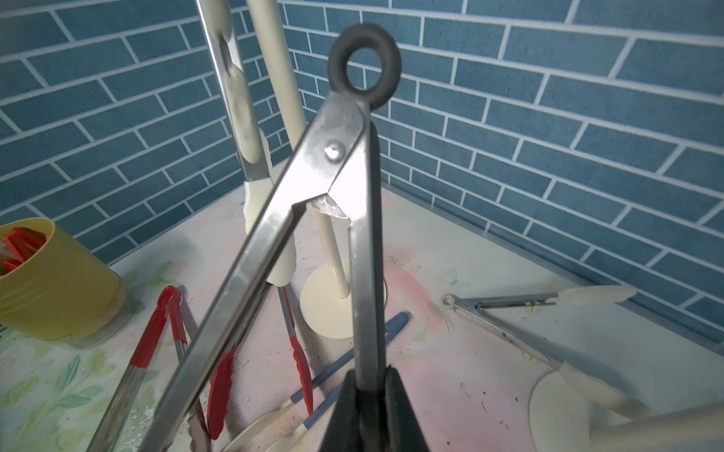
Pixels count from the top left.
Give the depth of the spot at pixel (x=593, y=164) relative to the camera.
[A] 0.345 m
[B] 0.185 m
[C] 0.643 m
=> A
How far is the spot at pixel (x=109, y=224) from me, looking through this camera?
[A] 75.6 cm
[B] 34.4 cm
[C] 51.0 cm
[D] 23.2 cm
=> C
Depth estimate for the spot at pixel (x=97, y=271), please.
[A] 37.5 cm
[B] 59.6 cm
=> A
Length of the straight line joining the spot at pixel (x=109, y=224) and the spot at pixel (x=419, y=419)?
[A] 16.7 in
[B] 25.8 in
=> B
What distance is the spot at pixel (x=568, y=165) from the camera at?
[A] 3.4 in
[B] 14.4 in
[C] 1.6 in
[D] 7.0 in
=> B
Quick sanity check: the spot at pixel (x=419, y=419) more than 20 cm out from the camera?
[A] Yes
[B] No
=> A
